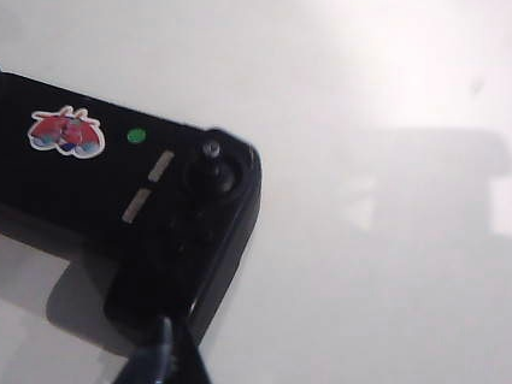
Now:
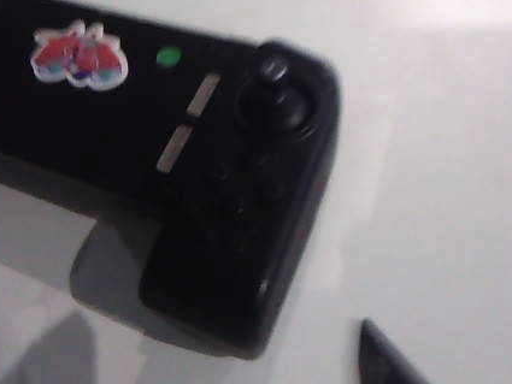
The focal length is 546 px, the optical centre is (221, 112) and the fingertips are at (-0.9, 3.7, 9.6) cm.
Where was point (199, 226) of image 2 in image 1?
[151, 260]
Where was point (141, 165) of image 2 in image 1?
[110, 216]
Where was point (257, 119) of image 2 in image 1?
[197, 185]
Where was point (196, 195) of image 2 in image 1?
[150, 238]
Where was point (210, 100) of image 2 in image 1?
[165, 170]
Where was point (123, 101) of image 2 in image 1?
[99, 167]
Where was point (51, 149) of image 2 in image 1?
[41, 202]
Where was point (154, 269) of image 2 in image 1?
[115, 294]
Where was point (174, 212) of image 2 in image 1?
[133, 250]
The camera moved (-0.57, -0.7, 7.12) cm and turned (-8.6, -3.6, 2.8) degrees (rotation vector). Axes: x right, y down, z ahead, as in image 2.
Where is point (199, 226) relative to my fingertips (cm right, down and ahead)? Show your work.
In image 1: (151, 260)
Lens distortion: small
With the camera's turn undone = (151, 260) rotated by (8.6, 3.6, -2.8) degrees = (192, 177)
Disparity in y = 177 − 226 = -49 px
Pixels from centre = 177 − 112 = 65 px
Depth = (focal length × move down − pixels from centre × move ahead) / disparity = (546 × (-0.7) − 65 × 7.12) / (-49) = (-382.2 − 462.8) / (-49) = -845 / (-49) = 17.2 cm
Right of the camera = (x − centre x) × depth / focal length = (199 − 221) × 17.2 / 546 = -0.7 cm
Down from the camera = (y − centre y) × depth / focal length = (226 − 112) × 17.2 / 546 = 3.6 cm
From the fingertips = (right, down, depth) − fingertips = (-0.7, 3.6, 17.2) − (-0.9, 3.7, 9.6) = (0.2, -0.1, 7.6) cm
Between the fingers? no
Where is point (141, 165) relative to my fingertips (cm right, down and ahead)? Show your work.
In image 1: (110, 216)
Lens distortion: small
With the camera's turn undone = (110, 216) rotated by (8.6, 3.6, -2.8) degrees = (150, 136)
Disparity in y = 136 − 165 = -29 px
Pixels from centre = 136 − 112 = 24 px
Depth = (focal length × move down − pixels from centre × move ahead) / disparity = (546 × (-0.7) − 24 × 7.12) / (-29) = (-382.2 − 170.88) / (-29) = -553.08 / (-29) = 19.1 cm
Right of the camera = (x − centre x) × depth / focal length = (141 − 221) × 19.1 / 546 = -2.8 cm
Down from the camera = (y − centre y) × depth / focal length = (165 − 112) × 19.1 / 546 = 1.9 cm
From the fingertips = (right, down, depth) − fingertips = (-2.8, 1.9, 19.1) − (-0.9, 3.7, 9.6) = (-1.9, -1.8, 9.5) cm
Between the fingers? no
